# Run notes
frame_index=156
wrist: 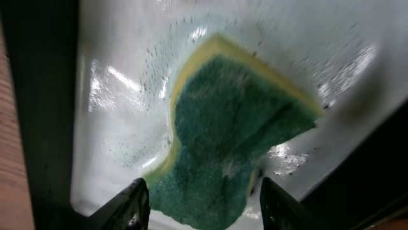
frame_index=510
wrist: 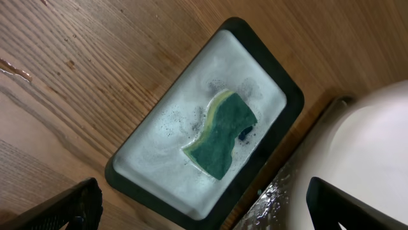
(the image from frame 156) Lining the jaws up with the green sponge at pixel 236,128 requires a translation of 16 millimetres to the right and 22 millimetres up.
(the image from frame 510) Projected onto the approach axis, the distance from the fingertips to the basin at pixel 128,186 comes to 143 millimetres.
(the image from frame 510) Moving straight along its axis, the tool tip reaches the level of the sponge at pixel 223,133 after 185 millimetres.
